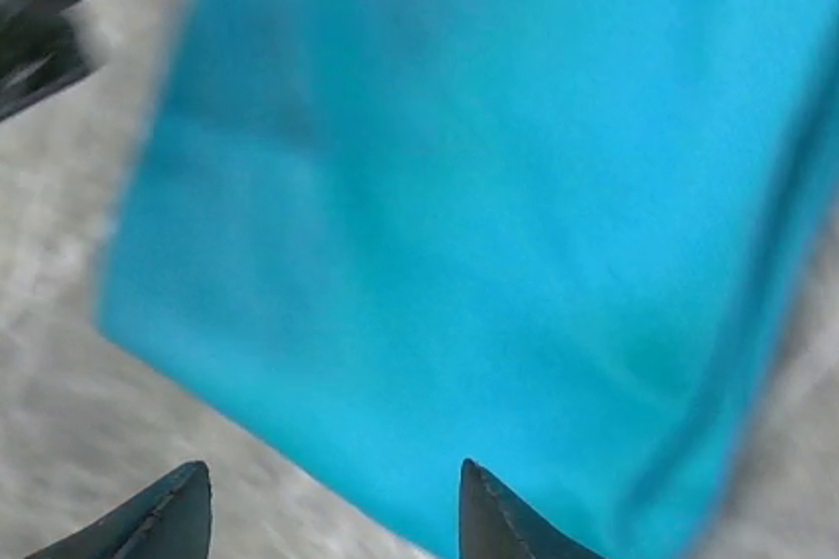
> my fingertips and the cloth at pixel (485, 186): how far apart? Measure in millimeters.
115 millimeters
